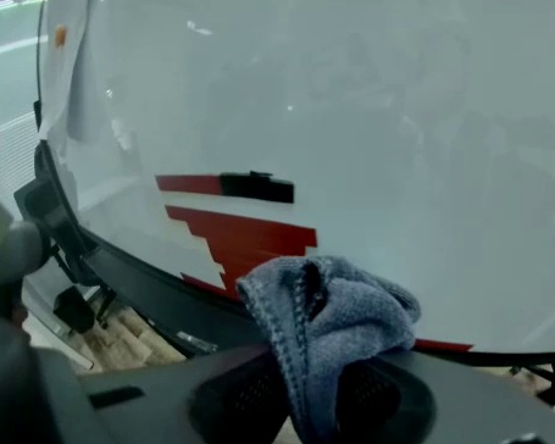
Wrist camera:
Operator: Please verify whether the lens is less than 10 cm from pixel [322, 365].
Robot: yes
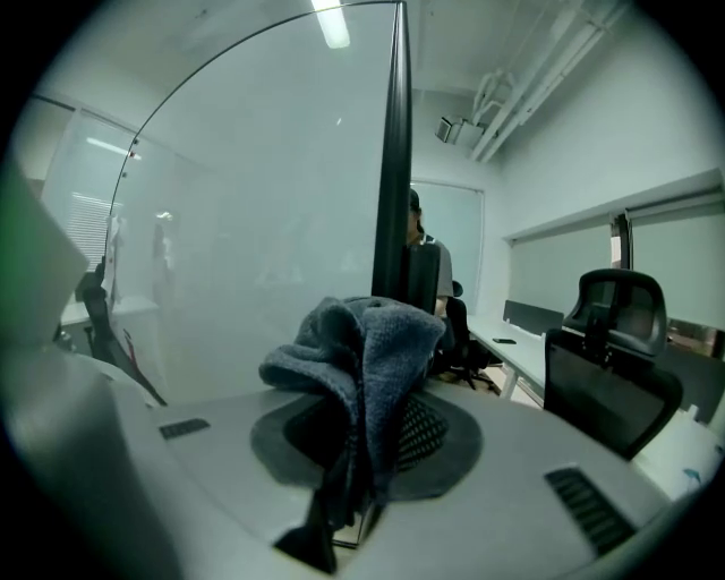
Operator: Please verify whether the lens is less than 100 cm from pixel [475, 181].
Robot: no
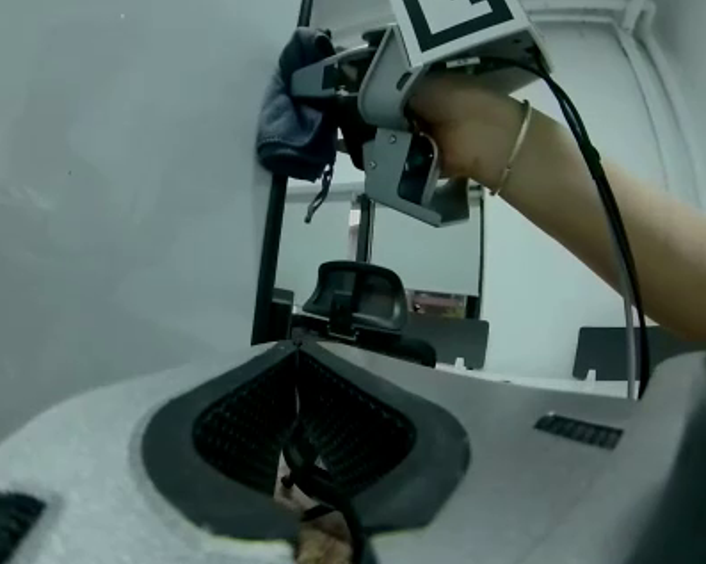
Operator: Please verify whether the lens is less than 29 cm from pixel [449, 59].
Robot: yes
